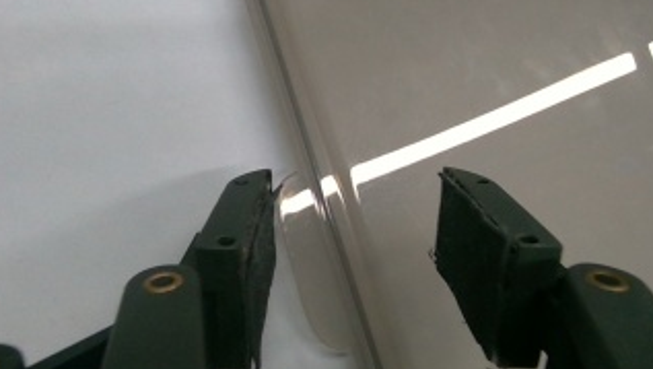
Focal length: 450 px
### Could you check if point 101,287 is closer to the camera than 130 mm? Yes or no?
yes

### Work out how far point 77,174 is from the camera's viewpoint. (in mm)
102

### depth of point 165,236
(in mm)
107

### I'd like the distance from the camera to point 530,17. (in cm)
18.6

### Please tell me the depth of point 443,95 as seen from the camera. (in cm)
15.3

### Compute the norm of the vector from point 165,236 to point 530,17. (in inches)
6.6

